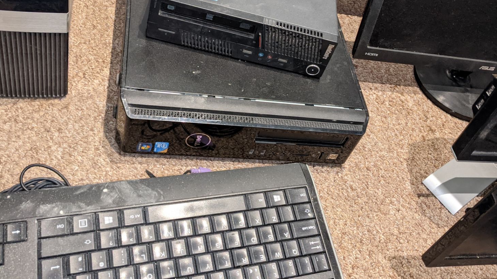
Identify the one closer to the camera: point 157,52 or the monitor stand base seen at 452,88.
point 157,52
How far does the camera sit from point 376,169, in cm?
110.3 centimeters
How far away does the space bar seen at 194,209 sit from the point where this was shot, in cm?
89.9 centimeters
